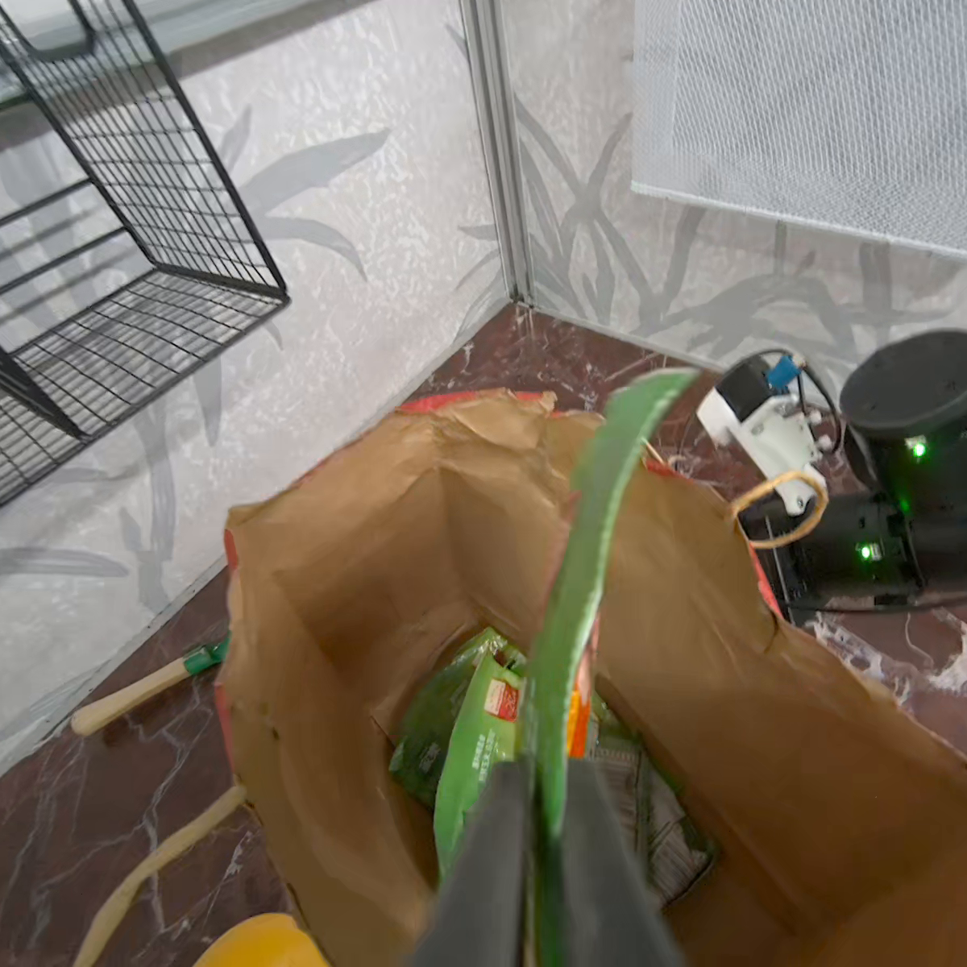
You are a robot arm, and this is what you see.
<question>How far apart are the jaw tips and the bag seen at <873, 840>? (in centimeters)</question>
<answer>22.0 cm from the fingertips.</answer>
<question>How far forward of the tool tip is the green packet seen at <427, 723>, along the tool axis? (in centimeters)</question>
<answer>22.9 cm forward.</answer>
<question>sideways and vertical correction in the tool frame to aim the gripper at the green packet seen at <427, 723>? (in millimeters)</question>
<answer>Move the gripper 86 mm left and 253 mm down.</answer>
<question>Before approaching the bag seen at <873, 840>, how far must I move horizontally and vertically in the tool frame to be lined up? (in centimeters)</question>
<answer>To line the gripper up with the bag seen at <873, 840> in its own frame, it should move 14.3 cm right and 14.6 cm down.</answer>
